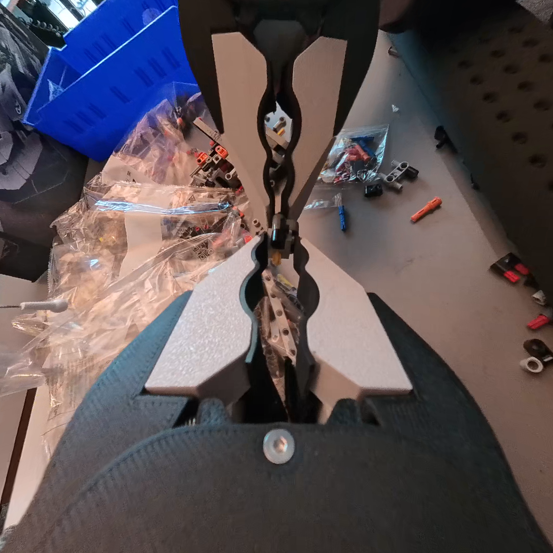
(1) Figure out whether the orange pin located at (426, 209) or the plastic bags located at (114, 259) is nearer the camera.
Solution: The orange pin
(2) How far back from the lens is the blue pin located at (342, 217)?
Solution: 8.9 inches
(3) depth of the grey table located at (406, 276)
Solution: 7.7 inches
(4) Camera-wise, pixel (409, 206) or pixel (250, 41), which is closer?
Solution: Pixel (250, 41)
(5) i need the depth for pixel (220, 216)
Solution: 10.9 inches
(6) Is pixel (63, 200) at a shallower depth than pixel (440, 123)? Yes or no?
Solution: No
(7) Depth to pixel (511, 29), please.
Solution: 7.8 inches
